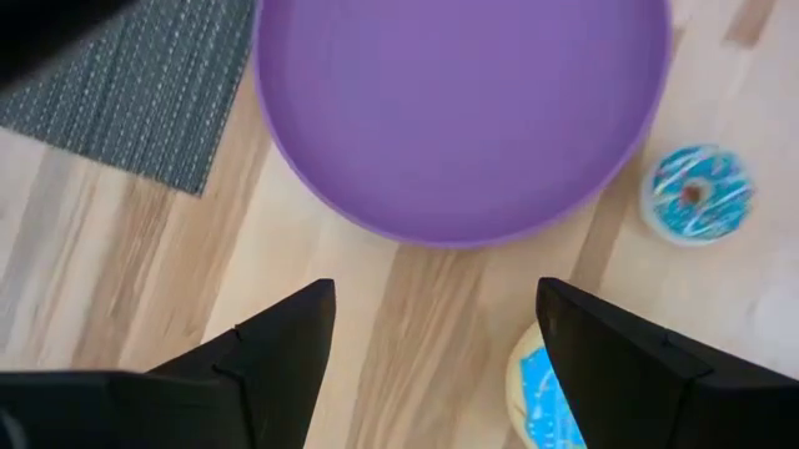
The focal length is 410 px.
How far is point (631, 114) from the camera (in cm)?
18.6
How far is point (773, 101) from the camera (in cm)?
20.0
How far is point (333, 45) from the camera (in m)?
0.213
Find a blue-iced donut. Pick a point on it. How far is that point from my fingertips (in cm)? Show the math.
Where the fingertips would meet: pixel (440, 300), depth ≈ 11.0 cm
Blue-iced donut: pixel (697, 191), depth ≈ 19.0 cm
Ahead = object depth − fingertip depth = 19.0 − 11.0 = 8.0 cm
Right of the fingertips ≈ 13.0 cm
Down from the fingertips ≈ -3.7 cm
Total distance = √(ahead² + right² + down²) = √(8.0² + 13.0² + (-3.7)²) = 15.7 cm
